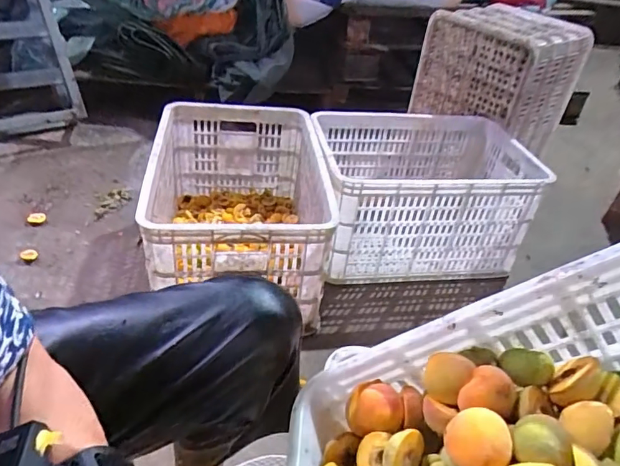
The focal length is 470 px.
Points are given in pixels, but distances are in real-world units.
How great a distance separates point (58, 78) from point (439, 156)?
1.153 meters

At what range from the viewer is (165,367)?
41.0 cm

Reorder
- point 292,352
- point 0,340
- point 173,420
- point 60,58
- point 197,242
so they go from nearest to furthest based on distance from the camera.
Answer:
1. point 0,340
2. point 173,420
3. point 292,352
4. point 197,242
5. point 60,58

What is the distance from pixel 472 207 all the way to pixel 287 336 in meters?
0.699

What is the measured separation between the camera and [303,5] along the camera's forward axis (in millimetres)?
1651

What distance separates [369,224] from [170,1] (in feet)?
4.009

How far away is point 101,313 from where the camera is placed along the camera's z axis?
1.406ft

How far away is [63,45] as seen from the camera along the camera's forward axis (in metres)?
1.411

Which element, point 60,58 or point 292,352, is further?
point 60,58

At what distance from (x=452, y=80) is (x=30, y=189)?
1.192m

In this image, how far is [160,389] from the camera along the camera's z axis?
409 mm

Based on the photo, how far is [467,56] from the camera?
1255mm

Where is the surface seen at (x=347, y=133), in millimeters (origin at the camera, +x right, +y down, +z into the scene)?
(96, -256, 1210)

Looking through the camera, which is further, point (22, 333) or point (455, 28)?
point (455, 28)

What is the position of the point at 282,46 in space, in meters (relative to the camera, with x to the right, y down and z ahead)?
(-0.099, -0.663, 1.670)

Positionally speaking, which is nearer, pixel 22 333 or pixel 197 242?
pixel 22 333

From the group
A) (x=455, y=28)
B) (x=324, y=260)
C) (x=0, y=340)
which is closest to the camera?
(x=0, y=340)

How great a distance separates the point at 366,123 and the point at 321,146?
22.8 cm

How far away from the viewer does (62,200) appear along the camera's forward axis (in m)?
1.208

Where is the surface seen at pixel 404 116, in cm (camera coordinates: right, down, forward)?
(24.4, -30.0, 121.3)

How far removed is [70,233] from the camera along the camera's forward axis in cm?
113.0

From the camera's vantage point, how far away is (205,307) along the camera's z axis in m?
0.427

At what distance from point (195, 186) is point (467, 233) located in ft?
2.315
